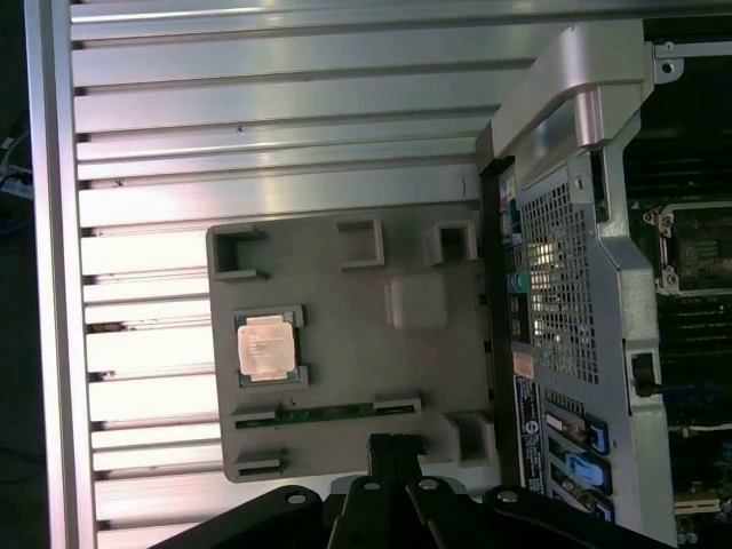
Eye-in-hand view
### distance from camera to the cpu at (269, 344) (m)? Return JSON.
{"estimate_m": 0.350}

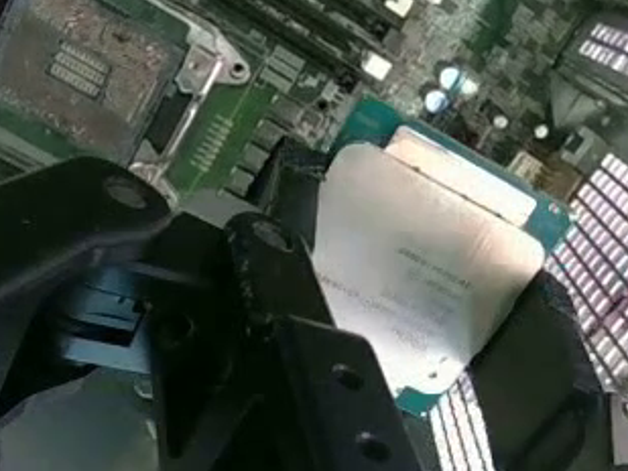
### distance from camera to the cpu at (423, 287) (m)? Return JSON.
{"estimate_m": 0.149}

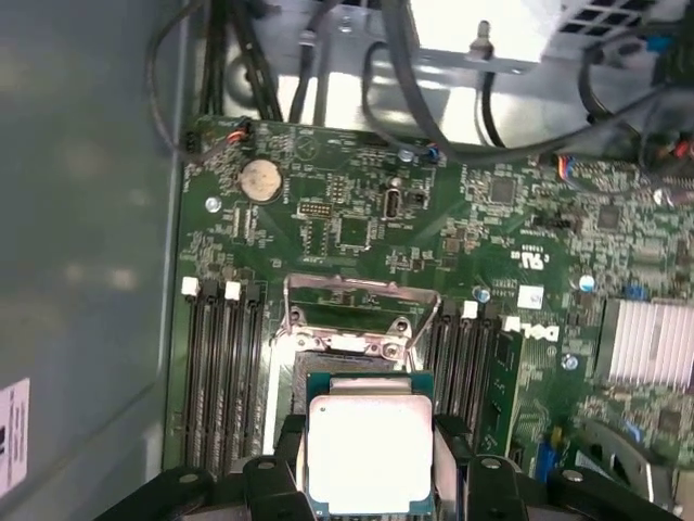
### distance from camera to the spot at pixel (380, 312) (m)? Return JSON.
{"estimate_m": 0.225}

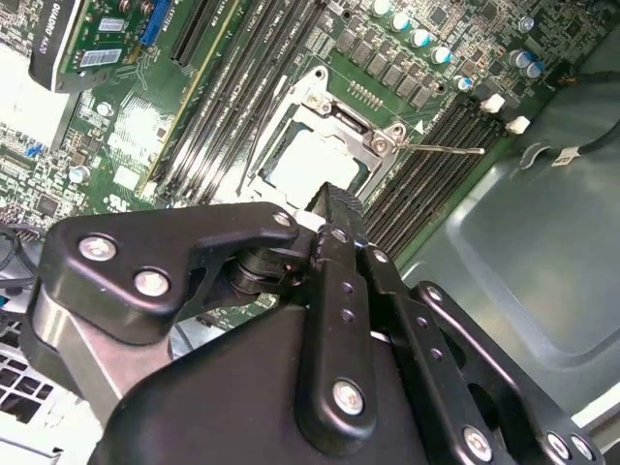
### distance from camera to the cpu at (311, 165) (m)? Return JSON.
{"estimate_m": 0.229}

